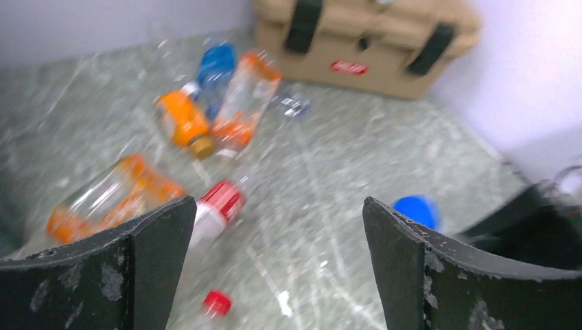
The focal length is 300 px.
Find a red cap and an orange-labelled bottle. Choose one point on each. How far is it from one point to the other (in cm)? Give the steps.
Red cap: at (217, 302), depth ≈ 34.4 cm
Orange-labelled bottle: at (184, 124), depth ≈ 46.7 cm
Gap in the image plane ≈ 23.9 cm
Depth gap = 46.7 - 34.4 = 12.3 cm
Straight-line distance = sqrt(gap in the image plane^2 + depth gap^2) = sqrt(23.9^2 + 12.3^2) = 26.9 cm
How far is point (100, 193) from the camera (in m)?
0.380
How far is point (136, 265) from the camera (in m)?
0.094
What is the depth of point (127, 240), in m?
0.090
